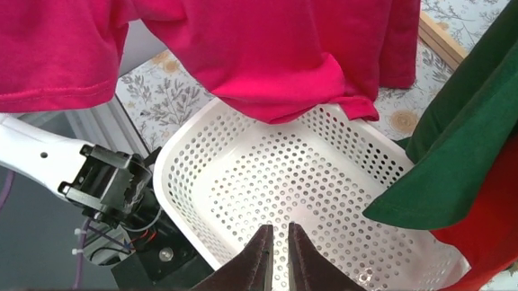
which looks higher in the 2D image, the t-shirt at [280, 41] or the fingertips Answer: The t-shirt at [280, 41] is higher in the 2D image.
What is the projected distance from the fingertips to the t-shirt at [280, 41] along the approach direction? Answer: Close to 9.7 inches.
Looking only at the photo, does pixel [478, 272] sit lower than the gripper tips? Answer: Yes.
